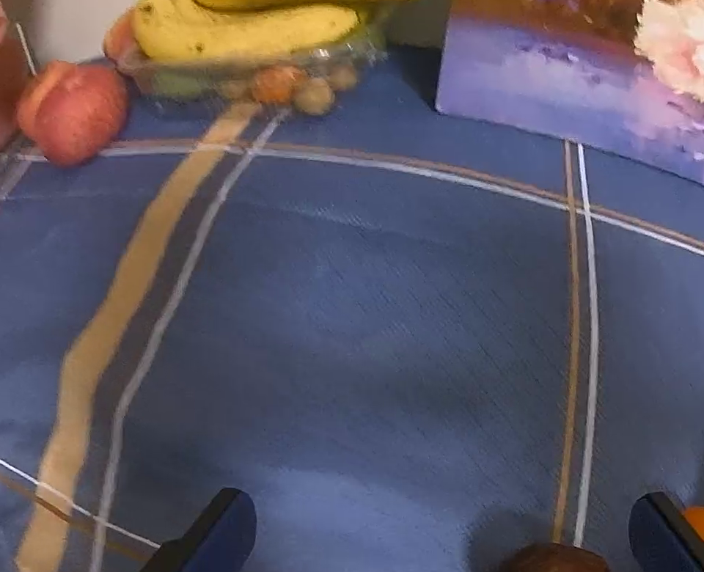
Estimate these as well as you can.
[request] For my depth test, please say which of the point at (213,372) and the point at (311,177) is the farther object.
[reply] Comparing the point at (213,372) with the point at (311,177), the object at greater depth is the point at (311,177).
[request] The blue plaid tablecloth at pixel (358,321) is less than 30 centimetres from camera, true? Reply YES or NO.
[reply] YES
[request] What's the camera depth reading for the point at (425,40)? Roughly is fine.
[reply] The range from the camera to the point at (425,40) is 34 centimetres.
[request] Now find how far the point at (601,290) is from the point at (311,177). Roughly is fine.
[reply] From the point at (311,177) to the point at (601,290) it is 17 centimetres.
